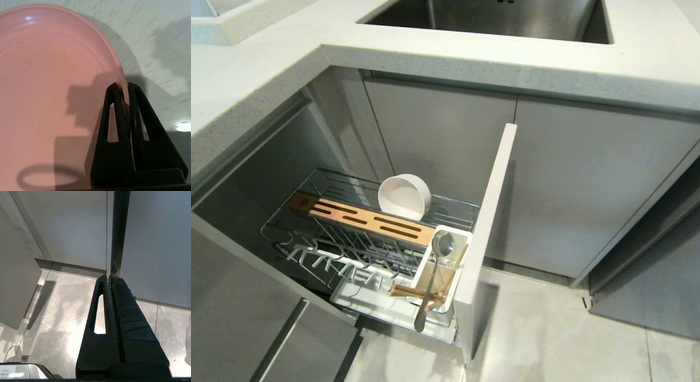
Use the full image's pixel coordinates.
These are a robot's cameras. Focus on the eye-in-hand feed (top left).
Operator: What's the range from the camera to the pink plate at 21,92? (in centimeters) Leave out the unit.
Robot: 17.3
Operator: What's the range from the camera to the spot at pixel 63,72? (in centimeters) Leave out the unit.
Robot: 16.4
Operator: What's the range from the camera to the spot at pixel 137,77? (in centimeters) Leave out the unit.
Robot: 15.1
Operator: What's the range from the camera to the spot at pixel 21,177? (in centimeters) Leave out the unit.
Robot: 15.6
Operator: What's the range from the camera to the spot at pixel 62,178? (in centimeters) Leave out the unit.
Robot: 14.5
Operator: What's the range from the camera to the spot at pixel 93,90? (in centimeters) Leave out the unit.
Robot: 15.2
